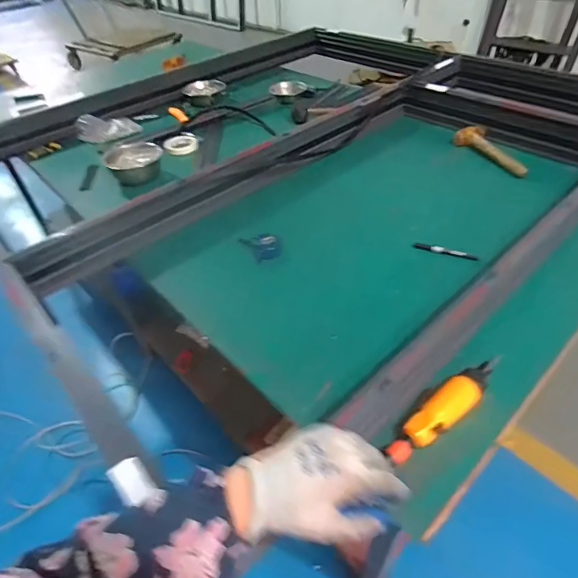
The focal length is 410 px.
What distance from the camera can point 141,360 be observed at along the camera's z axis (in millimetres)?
1785

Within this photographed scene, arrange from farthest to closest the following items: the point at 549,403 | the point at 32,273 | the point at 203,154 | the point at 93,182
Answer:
the point at 549,403 > the point at 203,154 > the point at 93,182 > the point at 32,273

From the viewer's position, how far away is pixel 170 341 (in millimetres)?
1685

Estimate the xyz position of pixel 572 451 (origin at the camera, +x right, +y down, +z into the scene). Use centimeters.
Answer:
(134.8, 77.6, 194.1)

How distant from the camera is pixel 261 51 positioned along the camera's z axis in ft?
6.227

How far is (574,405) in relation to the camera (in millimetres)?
1905

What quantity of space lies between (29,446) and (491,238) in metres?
1.776

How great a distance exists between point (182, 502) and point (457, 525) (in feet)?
3.992

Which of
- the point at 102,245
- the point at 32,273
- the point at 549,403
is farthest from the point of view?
the point at 549,403

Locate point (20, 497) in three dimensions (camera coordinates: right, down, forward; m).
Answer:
(-1.039, 0.807, 1.579)

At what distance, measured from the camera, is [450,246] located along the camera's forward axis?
3.095 feet

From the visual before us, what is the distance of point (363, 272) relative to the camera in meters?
0.917

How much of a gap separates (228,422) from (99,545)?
3.969 ft

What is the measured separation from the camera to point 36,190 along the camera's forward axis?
228.9 centimetres

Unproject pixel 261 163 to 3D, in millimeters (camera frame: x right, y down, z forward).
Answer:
(-80, -363, 1180)

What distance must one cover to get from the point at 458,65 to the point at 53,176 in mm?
1562

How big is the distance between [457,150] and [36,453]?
1901 mm

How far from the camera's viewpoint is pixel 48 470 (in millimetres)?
1621

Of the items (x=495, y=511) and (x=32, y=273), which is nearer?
(x=32, y=273)

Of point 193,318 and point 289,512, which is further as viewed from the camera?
point 193,318

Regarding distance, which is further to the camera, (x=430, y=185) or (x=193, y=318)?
(x=430, y=185)

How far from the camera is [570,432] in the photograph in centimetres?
194.7

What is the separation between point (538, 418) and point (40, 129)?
2.620 meters
